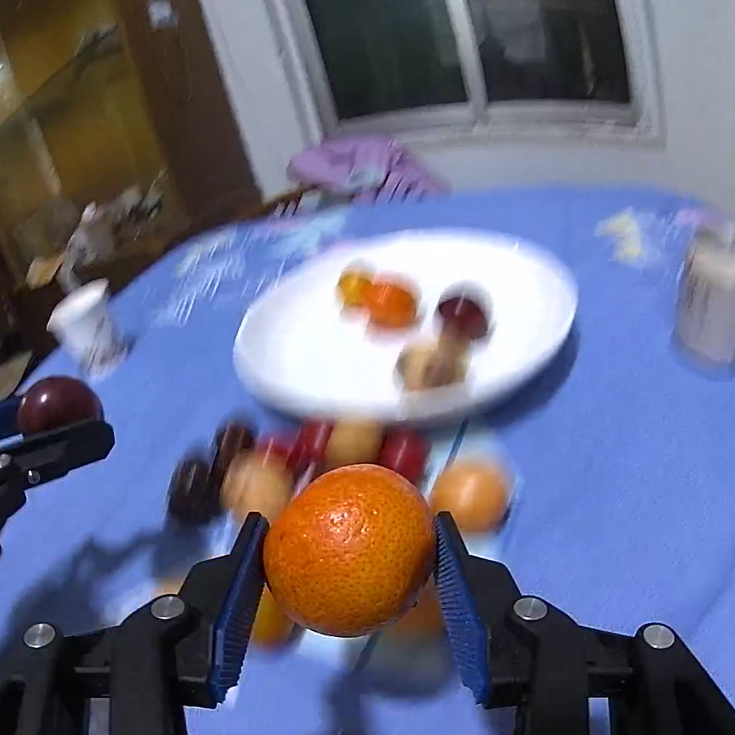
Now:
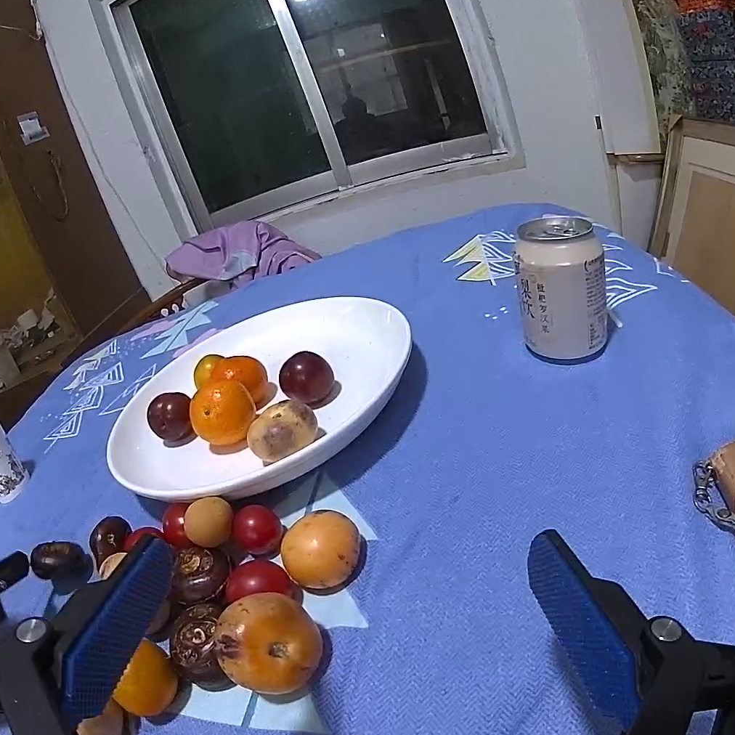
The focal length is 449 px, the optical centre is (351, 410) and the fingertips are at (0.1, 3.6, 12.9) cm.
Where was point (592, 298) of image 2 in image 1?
out of view
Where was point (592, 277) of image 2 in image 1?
out of view
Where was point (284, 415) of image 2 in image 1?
[441, 350]
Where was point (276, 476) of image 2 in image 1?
[428, 414]
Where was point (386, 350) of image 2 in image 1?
[545, 306]
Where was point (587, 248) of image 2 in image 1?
out of view
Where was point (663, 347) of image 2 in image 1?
out of view
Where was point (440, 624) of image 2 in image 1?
[570, 594]
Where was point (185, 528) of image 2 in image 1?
[328, 448]
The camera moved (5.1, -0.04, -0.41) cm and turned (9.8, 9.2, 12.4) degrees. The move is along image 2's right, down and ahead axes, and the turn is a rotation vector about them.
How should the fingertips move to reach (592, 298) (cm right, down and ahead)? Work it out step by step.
In image 1: out of view, so can't triangulate
Depth ≈ 25.5 cm
Right of the camera ≈ 15.6 cm
Down from the camera ≈ -7.3 cm
Offset = (right, down, depth) - fingertips = (15.6, -7.3, 25.5) - (0.1, 3.6, 12.9) = (15.5, -10.9, 12.6) cm
Between the fingers? no
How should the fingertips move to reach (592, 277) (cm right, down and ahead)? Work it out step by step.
In image 1: out of view, so can't triangulate
Depth ≈ 24.6 cm
Right of the camera ≈ 15.2 cm
Down from the camera ≈ -8.5 cm
Offset = (right, down, depth) - fingertips = (15.2, -8.5, 24.6) - (0.1, 3.6, 12.9) = (15.1, -12.1, 11.7) cm
Between the fingers? no
